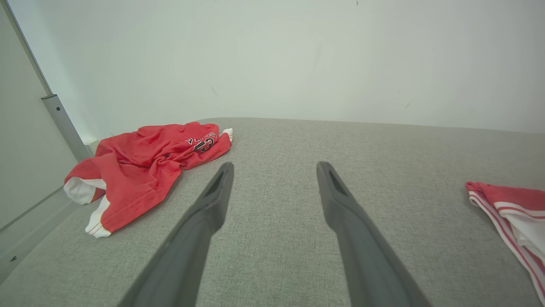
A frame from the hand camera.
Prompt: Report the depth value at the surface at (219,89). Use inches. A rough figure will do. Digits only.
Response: 26

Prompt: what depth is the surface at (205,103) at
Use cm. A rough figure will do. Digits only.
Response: 69

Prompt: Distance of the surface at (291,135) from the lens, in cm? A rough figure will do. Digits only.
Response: 40

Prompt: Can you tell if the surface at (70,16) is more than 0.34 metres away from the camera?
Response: Yes

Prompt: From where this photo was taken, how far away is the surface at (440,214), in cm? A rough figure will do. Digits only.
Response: 23

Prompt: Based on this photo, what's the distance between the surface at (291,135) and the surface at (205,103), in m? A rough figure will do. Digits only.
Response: 0.42

